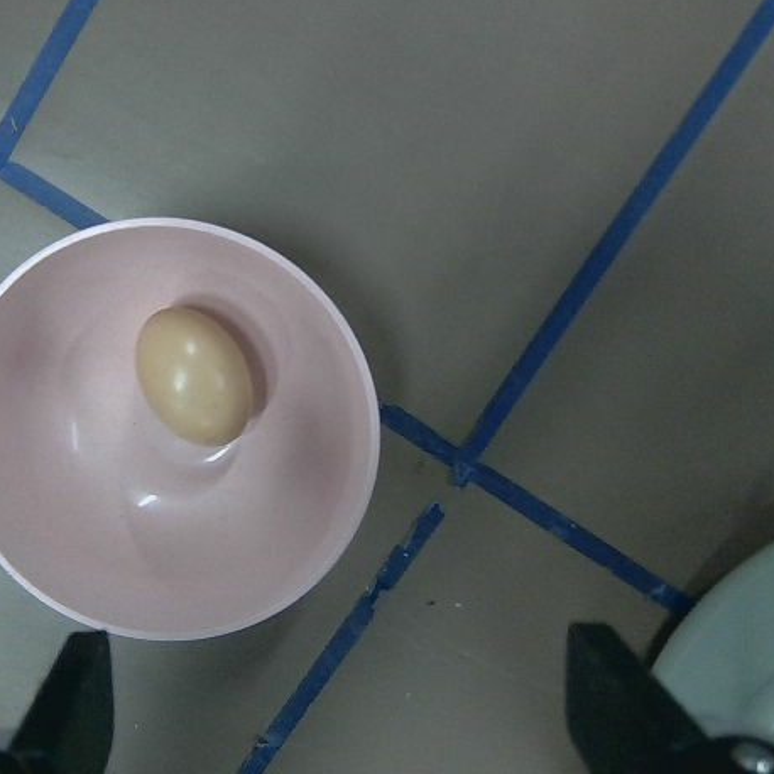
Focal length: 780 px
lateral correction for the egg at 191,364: left
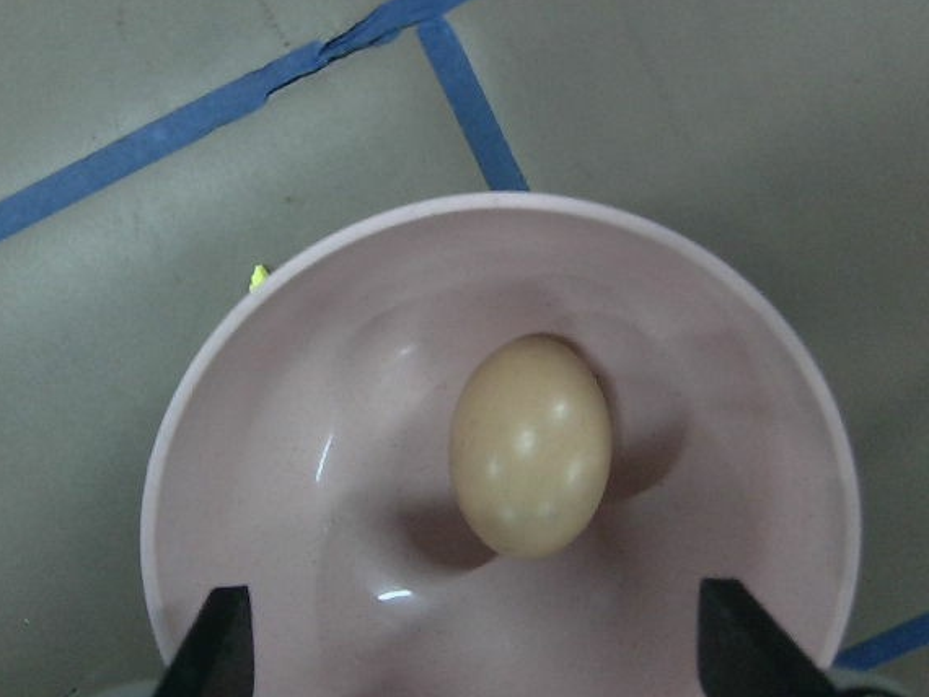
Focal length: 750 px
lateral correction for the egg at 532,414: right
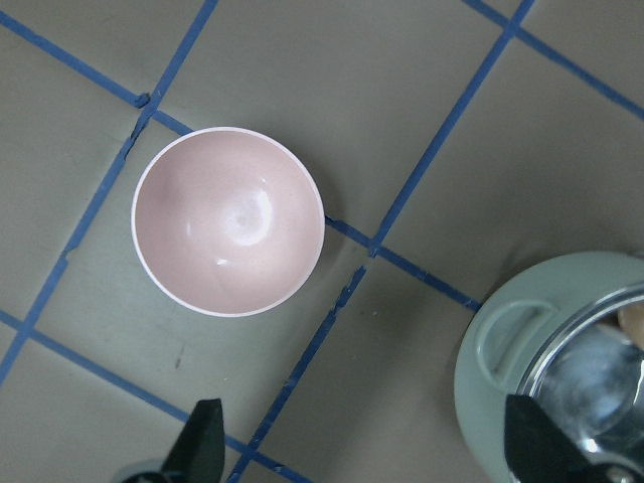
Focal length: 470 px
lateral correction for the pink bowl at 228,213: left
